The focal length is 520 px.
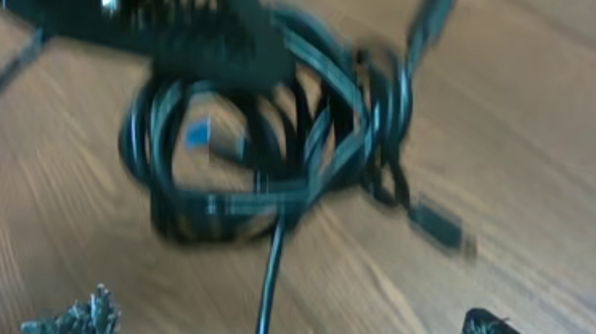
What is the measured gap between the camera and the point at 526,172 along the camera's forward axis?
52.0 centimetres

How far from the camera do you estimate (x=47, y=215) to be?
563 mm

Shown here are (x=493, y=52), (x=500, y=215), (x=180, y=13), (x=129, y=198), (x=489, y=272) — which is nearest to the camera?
(x=180, y=13)

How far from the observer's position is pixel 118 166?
58.9 centimetres

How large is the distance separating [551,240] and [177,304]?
0.347 meters

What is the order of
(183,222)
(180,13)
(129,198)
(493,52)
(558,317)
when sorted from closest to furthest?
1. (180,13)
2. (183,222)
3. (558,317)
4. (129,198)
5. (493,52)

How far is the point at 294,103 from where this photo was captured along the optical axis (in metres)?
0.198

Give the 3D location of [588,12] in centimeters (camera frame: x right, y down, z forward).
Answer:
(33.5, -17.9, 59.3)

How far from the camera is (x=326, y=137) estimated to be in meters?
0.198

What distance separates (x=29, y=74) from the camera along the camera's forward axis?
70.4 centimetres

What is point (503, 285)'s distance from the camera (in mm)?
459

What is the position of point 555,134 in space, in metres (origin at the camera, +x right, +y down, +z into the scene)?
(0.267, -0.035, 0.543)

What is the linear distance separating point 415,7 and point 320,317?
0.431 meters

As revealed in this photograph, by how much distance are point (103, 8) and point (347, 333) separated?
0.369 m

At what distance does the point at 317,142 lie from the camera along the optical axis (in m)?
0.198

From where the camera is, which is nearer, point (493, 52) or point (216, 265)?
point (216, 265)

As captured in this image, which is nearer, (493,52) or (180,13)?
(180,13)

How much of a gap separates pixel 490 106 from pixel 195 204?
0.468 m

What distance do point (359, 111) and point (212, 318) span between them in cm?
34.3

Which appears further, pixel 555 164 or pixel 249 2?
pixel 555 164

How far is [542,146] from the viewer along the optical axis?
53.5 cm

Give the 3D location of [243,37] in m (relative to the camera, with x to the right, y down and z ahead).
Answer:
(-0.019, -0.044, 0.175)

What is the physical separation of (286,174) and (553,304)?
1.152ft
